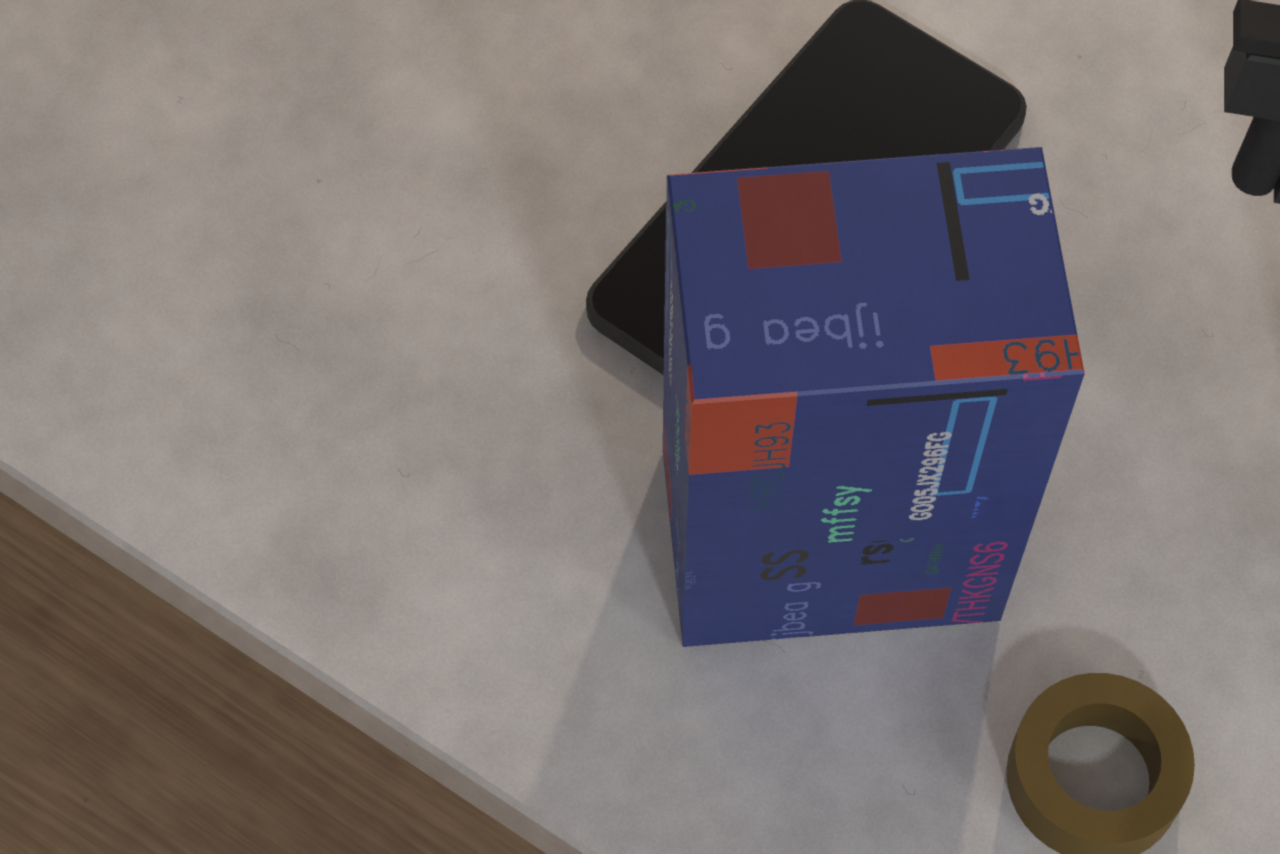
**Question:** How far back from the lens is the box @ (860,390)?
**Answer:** 59.9 centimeters

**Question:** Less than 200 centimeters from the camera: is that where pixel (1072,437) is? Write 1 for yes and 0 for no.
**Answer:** 1

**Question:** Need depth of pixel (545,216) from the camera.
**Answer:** 80.7 centimeters

